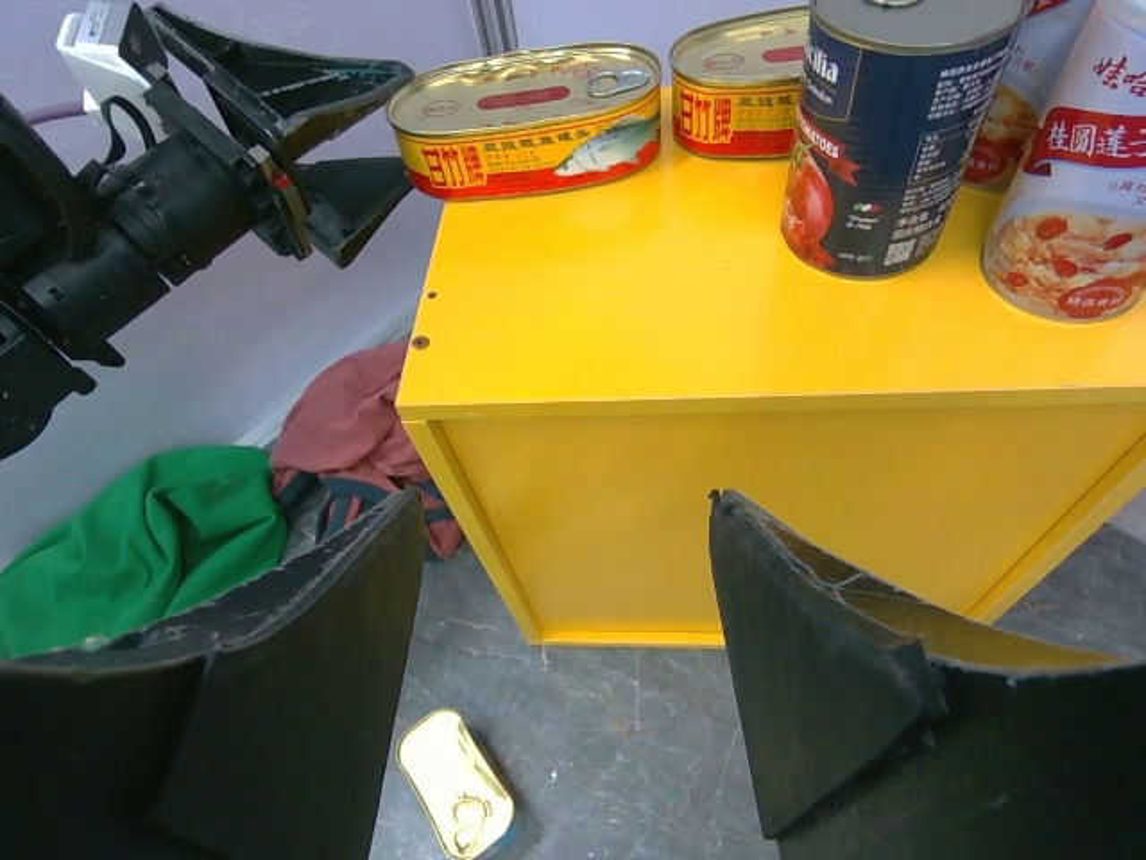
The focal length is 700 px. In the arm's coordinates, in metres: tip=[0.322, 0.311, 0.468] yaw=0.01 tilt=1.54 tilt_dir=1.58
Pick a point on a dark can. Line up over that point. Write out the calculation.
Dark can: at (901, 72)
Spot straight below the gripper: (641, 826)
Gap right in the picture ≈ 0.119 m
Gap up in the picture ≈ 0.168 m
Picture right, in the arm's axes = (cos(yaw), sin(yaw)) = (cos(0.01), sin(0.01)) = (1.000, 0.010)
Picture up, in the arm's axes = (-sin(yaw), cos(yaw)) = (-0.010, 1.000)
Move = gap right * picture right + gap up * picture up = 0.119 * (1.000, 0.010) + 0.168 * (-0.010, 1.000) = (0.117, 0.169) m
Goal = tip + move = (0.322, 0.311) + (0.117, 0.169) = (0.439, 0.480) m
Distance to move = sqrt(0.117^2 + 0.169^2) = 0.206 m
Lined up already (within 0.02 m)? 0.206 >= 0.02, so no
